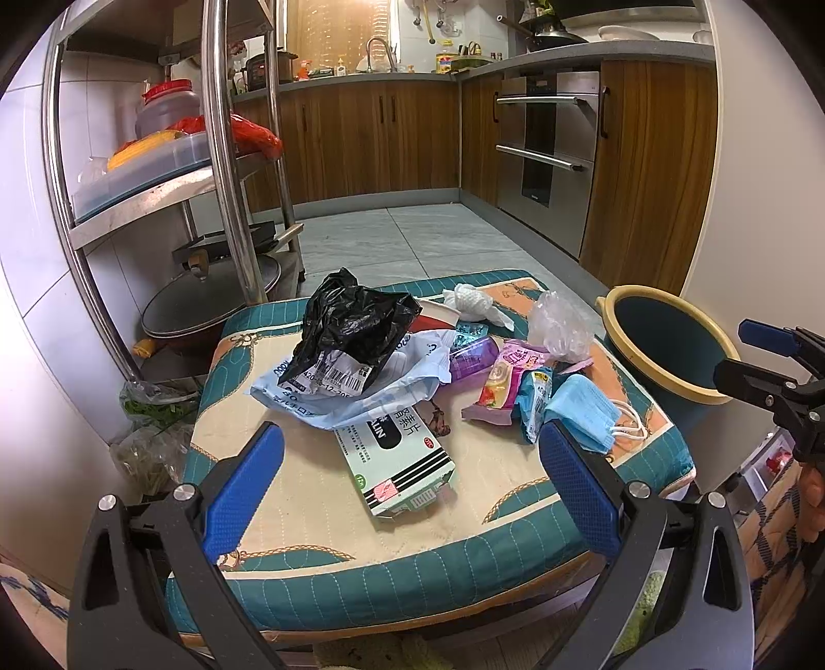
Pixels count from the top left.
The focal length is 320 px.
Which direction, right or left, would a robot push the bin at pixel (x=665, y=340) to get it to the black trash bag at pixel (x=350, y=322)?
Left
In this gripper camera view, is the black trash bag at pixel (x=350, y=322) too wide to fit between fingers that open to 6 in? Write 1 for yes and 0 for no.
0
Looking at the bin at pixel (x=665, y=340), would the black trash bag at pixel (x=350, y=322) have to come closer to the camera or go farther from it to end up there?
Farther
